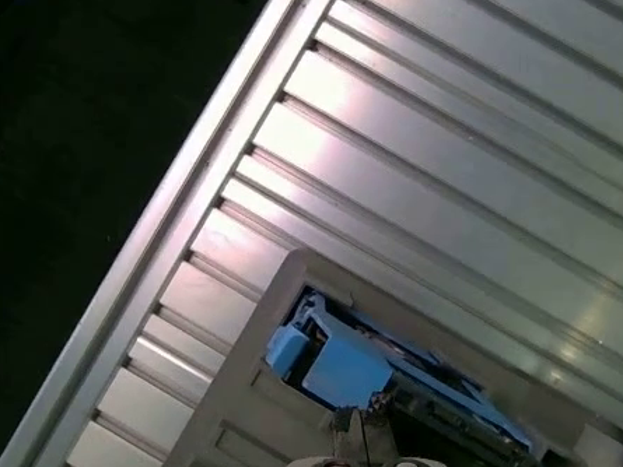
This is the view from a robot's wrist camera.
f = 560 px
<question>Ranking pixel <0, 203> and the blue carrier bracket seen at <331, 364> by distance from the camera, which comes out farther?</question>
<answer>Pixel <0, 203>.</answer>
<question>Report the point-to-point distance between the blue carrier bracket seen at <331, 364> and pixel <293, 102>.</question>
<answer>Roughly 211mm.</answer>
<question>Report the depth value at pixel <552, 278>.</question>
<answer>Roughly 352mm.</answer>
<question>Between pixel <605, 443> and pixel <95, 80>, which is further from where the shot was taken?</question>
<answer>Pixel <95, 80>.</answer>
<question>Which of these is closer to the viewer: pixel <189, 168> or pixel <177, 42>?</question>
<answer>Pixel <189, 168>.</answer>
<question>How far does the camera sit from pixel <293, 102>?</question>
<answer>Roughly 362mm.</answer>
<question>Q: distance between pixel <605, 443> and pixel <95, 80>?</question>
<answer>Roughly 1156mm.</answer>
